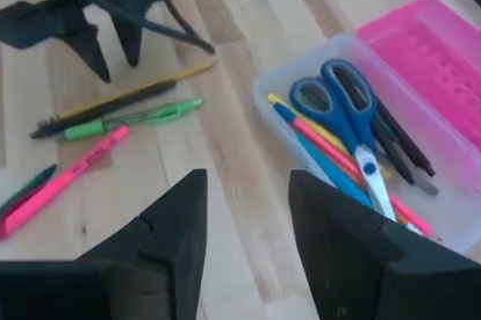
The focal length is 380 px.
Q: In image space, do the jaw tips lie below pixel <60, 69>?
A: Yes.
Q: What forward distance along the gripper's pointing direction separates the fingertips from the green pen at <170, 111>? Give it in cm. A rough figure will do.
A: The green pen at <170, 111>: 25 centimetres.
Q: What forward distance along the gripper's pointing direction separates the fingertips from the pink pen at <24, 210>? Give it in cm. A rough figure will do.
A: The pink pen at <24, 210>: 16 centimetres.
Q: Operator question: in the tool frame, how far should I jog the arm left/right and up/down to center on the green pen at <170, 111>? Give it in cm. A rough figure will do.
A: The in-plane displacement from the gripper axis to the green pen at <170, 111> amounts to 5 centimetres to the left and 7 centimetres down.
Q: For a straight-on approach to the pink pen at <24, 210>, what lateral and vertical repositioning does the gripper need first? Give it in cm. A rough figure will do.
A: Just 17 centimetres to the left and 12 centimetres down.
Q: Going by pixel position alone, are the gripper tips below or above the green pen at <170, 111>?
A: In the frame, the gripper tips are below the green pen at <170, 111>.
